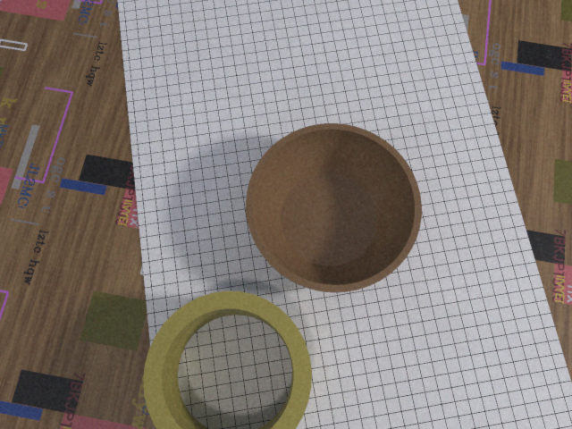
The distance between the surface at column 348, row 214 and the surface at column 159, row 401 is 18 centimetres.
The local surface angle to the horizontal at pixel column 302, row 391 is 0°.
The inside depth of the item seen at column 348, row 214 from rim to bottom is 4 centimetres.
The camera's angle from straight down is 15°.
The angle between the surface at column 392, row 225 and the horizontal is 54°.
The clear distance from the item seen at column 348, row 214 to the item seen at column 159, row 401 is 2 centimetres.
